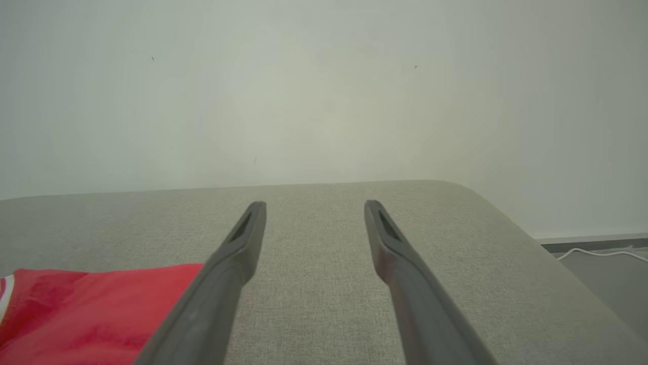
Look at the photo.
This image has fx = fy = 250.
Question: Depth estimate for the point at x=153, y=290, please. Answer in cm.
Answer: 22 cm

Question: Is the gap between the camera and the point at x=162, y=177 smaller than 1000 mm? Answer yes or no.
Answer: Yes

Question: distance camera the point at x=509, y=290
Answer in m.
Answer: 0.23 m

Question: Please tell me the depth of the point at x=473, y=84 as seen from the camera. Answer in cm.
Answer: 51 cm

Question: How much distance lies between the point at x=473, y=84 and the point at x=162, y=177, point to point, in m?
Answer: 0.74 m

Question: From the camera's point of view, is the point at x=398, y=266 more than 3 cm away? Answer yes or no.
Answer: Yes

